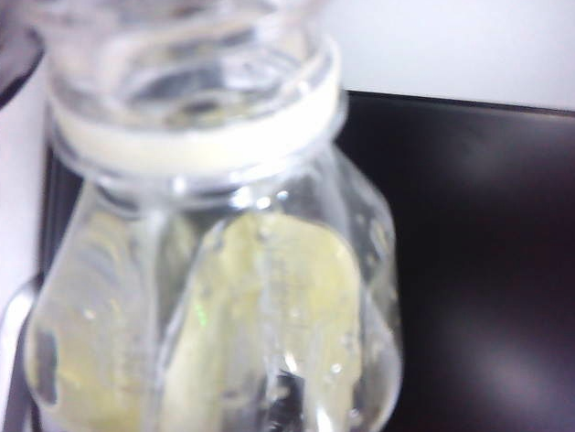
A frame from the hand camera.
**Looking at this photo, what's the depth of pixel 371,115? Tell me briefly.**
The z-distance from the camera to pixel 371,115 is 21.8 cm.

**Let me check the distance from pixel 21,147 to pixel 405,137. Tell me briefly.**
The Euclidean distance from pixel 21,147 to pixel 405,137 measures 19.1 cm.

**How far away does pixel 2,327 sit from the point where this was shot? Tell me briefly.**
The camera sees pixel 2,327 at a depth of 20.7 cm.

